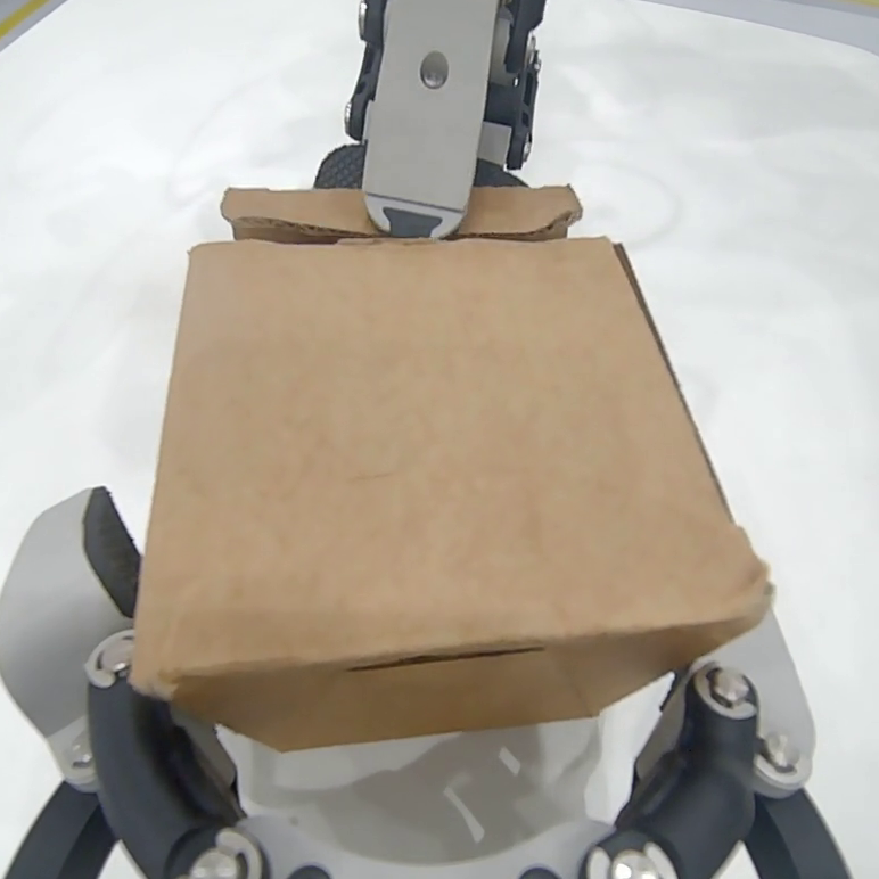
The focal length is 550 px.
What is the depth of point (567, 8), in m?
0.365
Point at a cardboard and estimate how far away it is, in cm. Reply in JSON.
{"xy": [441, 499], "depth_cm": 7.6}
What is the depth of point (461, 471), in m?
0.078
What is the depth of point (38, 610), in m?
0.079
